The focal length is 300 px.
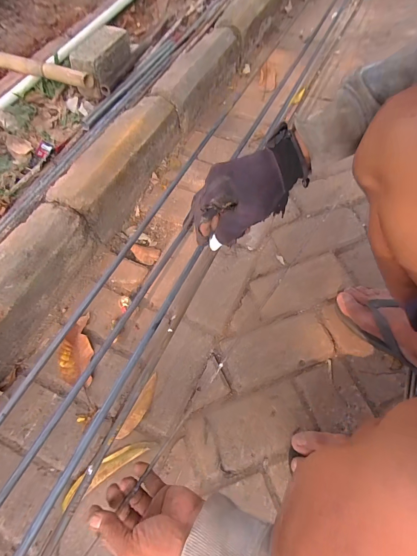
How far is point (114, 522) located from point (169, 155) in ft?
2.45

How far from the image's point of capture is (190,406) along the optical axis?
0.53m

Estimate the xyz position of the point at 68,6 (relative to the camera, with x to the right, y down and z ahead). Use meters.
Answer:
(-0.629, -1.219, 1.362)

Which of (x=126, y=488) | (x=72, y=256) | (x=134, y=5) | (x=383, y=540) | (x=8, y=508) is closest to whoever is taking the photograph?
(x=383, y=540)

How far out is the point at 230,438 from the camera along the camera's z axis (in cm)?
50.5

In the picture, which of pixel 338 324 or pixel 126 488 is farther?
pixel 338 324

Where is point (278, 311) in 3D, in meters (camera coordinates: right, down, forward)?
(0.139, 0.067, 0.605)

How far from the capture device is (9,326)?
1.755 ft

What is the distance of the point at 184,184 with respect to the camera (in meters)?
0.75

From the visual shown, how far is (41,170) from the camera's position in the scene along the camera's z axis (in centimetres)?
71.6

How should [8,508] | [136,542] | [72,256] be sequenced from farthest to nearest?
1. [72,256]
2. [8,508]
3. [136,542]

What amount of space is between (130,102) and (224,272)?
544mm

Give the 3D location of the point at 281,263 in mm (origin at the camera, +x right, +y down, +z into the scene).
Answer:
(158, -31, 659)

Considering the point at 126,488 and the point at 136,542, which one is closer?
the point at 136,542

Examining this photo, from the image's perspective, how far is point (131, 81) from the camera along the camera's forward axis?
0.86 metres

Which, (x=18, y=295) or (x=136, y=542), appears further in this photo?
(x=18, y=295)

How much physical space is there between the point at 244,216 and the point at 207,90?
0.65 m

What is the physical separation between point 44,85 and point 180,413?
0.92m

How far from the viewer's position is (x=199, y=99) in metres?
0.82

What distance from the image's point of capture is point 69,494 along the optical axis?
0.46 m

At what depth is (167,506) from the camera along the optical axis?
36.6cm

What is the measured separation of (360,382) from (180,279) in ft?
1.20

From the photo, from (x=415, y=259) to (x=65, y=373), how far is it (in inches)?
21.98
